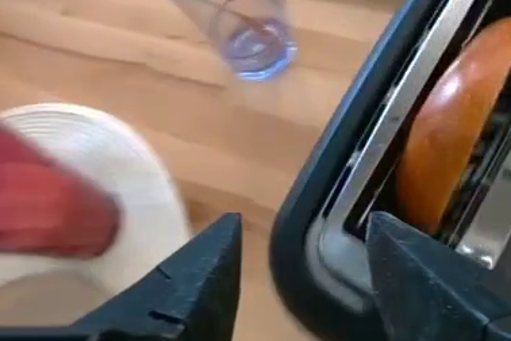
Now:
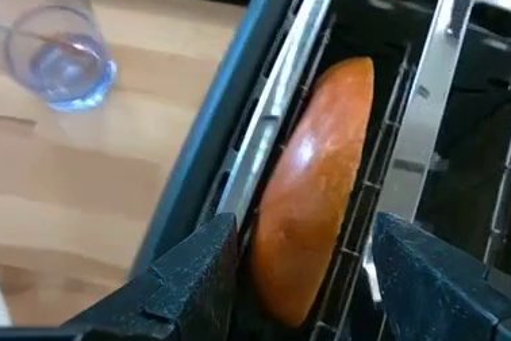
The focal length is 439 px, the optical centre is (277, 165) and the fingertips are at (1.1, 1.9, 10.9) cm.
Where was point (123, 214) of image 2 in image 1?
[282, 168]
